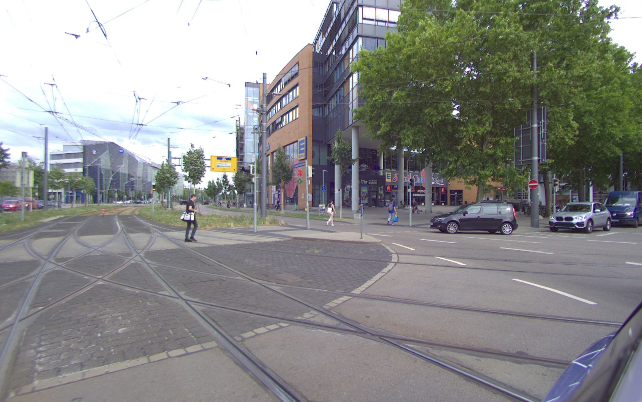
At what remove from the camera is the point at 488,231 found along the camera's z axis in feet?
58.8

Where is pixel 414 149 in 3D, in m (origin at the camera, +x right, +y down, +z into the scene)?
(7.52, -3.51, 25.60)

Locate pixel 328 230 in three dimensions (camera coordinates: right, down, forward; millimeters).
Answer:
(564, 1567, 16299)

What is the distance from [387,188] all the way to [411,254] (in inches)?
1939

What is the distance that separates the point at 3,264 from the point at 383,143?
2664cm

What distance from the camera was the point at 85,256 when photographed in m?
8.86

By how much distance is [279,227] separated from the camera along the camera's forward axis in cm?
1748

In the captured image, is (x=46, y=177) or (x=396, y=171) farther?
(x=396, y=171)

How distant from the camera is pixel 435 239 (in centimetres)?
1279

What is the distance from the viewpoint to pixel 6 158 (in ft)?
76.8

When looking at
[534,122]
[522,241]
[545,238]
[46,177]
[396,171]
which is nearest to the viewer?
[522,241]

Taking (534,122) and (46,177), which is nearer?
(534,122)

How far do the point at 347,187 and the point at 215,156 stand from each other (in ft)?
62.6

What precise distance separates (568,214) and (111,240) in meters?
22.3

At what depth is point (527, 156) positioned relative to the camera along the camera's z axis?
22.6 meters

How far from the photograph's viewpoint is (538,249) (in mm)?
10170

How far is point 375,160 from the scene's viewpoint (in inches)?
2219

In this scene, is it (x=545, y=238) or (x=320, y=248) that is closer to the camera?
(x=320, y=248)

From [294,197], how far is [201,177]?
23391 mm

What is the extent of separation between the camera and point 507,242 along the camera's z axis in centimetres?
1196

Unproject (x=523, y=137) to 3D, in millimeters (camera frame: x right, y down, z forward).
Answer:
(14271, -3934, 22963)

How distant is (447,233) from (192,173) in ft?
72.4

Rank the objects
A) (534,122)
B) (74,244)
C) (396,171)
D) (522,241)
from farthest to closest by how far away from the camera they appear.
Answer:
(396,171), (534,122), (522,241), (74,244)
